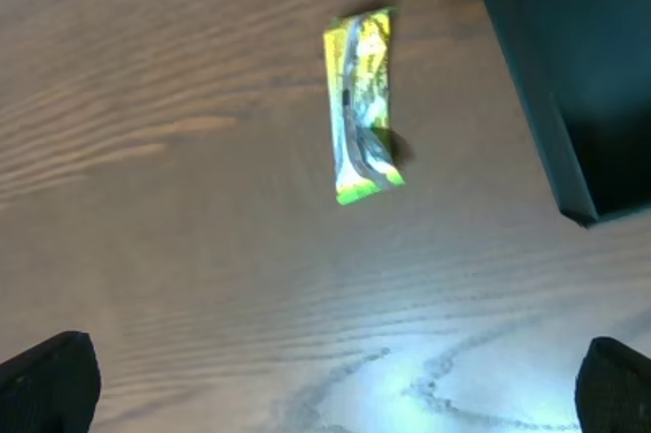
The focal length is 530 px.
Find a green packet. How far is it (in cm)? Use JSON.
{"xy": [356, 39], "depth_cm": 32.3}
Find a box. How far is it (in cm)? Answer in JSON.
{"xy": [637, 151], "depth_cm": 30.9}
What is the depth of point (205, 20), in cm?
38.7
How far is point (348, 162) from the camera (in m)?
0.331
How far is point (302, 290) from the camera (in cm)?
36.8
